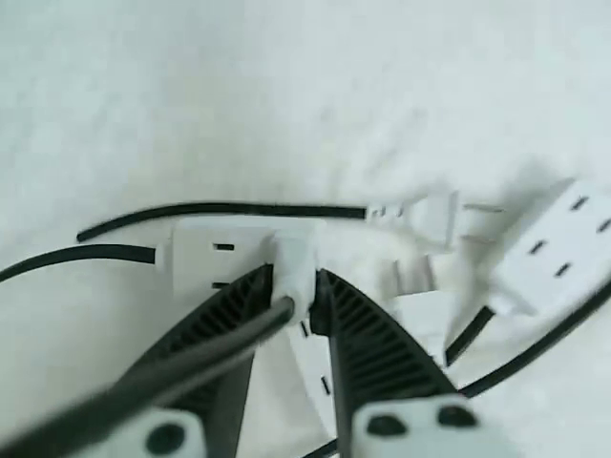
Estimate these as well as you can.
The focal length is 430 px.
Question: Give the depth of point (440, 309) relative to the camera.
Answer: Its depth is about 177 mm.

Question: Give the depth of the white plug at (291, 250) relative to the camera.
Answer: Its depth is about 130 mm.

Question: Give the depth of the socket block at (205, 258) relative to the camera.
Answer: Its depth is about 143 mm.

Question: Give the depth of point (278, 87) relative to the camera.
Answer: Its depth is about 203 mm.

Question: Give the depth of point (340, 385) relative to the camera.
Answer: Its depth is about 90 mm.

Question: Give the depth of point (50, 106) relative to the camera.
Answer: Its depth is about 214 mm.

